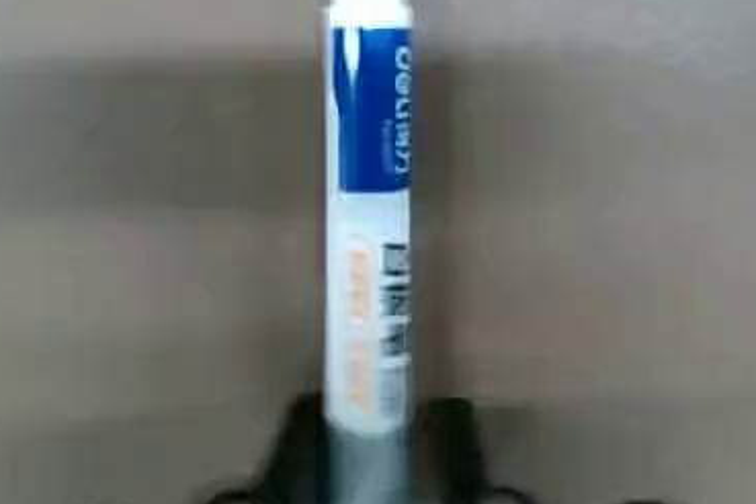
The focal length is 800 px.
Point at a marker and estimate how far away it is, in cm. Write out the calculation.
Location: (369, 212)
Edge pixels: (324, 232), (410, 232)
Size in the image = 410 - 324 = 86 px
True size ~ 1.5 cm
Distance = focal length * true size / size in the image = 800 * 1.5 / 86 = 14.0 cm
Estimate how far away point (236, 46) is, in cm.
14.7
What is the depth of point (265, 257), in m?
0.15
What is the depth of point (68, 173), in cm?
15.1
